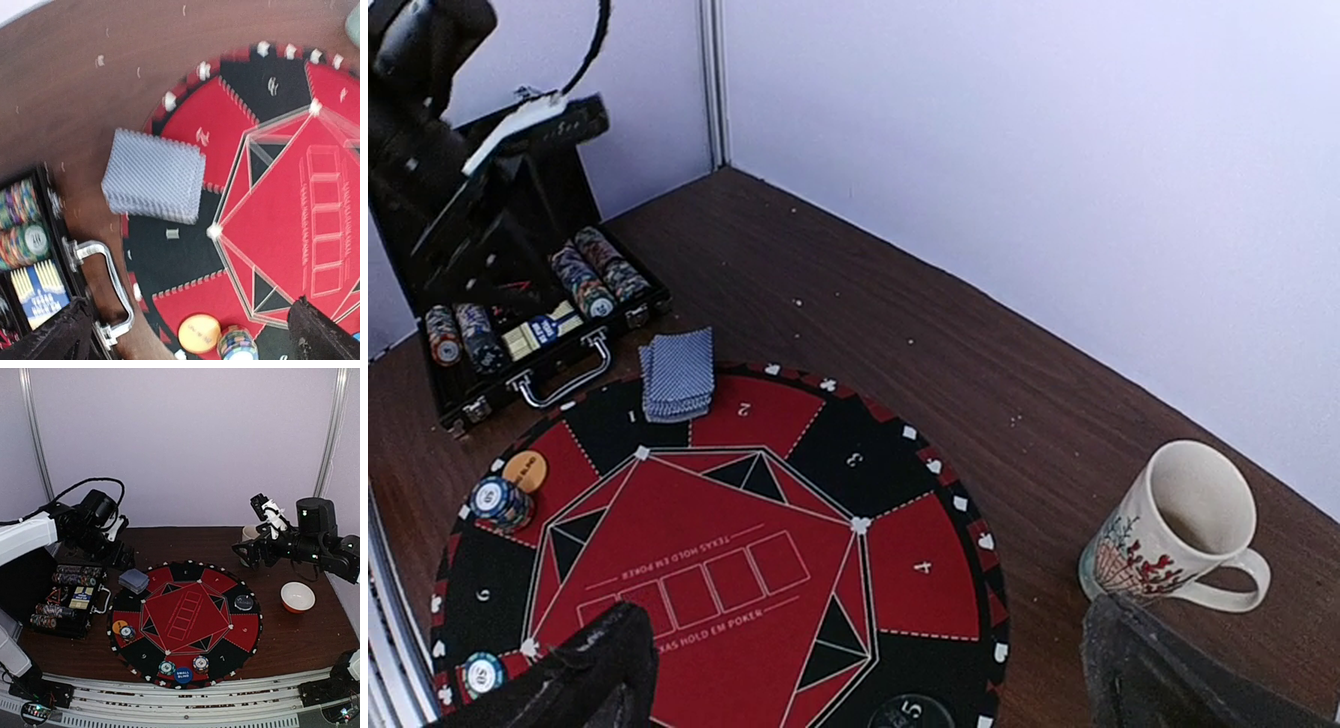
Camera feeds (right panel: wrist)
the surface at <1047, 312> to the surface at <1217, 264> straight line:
0.214 m
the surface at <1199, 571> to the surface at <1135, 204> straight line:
0.347 m
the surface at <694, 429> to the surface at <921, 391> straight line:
0.222 m
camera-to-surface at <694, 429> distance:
0.458 m
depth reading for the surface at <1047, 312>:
0.583 m
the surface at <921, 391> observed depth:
0.512 m
